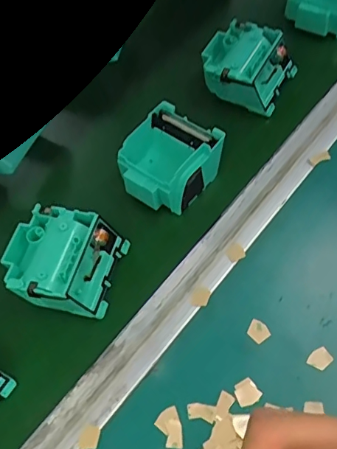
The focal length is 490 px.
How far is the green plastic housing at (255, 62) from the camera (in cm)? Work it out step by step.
Endpoints: (216, 32), (293, 79)
Actual size ≈ 8.8 cm
Size in pixels = √((293 − 216)² + (79 − 32)²) = 90 px
Distance = focal length × actual size / size in pixels = 490 × 8.8 / 90 = 47.9 cm
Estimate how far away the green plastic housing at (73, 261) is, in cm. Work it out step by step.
Endpoints: (5, 248), (110, 286)
Actual size ≈ 9.0 cm
Size in pixels = √((110 − 5)² + (286 − 248)²) = 112 px
Distance = focal length × actual size / size in pixels = 490 × 9.0 / 112 = 39.4 cm
